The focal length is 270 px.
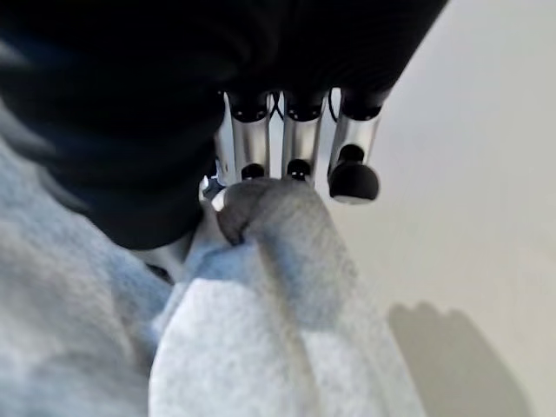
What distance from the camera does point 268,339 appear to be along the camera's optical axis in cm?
8.1

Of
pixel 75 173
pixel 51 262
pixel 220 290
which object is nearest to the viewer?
pixel 75 173

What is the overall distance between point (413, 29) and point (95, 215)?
0.315 feet

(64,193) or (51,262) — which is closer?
(64,193)

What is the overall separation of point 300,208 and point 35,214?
120 mm

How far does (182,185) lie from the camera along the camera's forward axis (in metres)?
0.08

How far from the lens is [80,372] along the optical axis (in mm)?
113

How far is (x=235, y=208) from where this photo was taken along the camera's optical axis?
10.4cm

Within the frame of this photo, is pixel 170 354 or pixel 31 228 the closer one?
pixel 170 354

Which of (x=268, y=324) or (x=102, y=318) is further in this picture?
(x=102, y=318)

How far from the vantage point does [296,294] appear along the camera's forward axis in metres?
0.09

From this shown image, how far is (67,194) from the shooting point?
0.244 ft

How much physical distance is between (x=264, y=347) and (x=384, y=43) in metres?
0.09

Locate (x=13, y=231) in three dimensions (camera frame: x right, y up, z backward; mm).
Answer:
(-111, -4, -121)

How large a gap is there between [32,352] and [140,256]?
6.1 centimetres

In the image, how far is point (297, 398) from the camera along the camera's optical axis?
7.6 cm

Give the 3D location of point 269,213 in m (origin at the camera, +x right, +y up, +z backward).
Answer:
(0.002, 0.003, -0.098)

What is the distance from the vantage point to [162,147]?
0.215 feet

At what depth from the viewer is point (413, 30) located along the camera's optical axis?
64 millimetres

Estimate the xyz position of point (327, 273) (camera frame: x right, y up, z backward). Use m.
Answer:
(0.021, -0.017, -0.092)

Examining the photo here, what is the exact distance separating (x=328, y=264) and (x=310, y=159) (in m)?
0.07

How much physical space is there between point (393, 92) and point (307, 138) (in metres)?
0.18

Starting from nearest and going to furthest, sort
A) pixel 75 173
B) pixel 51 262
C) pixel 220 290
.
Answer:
pixel 75 173, pixel 220 290, pixel 51 262
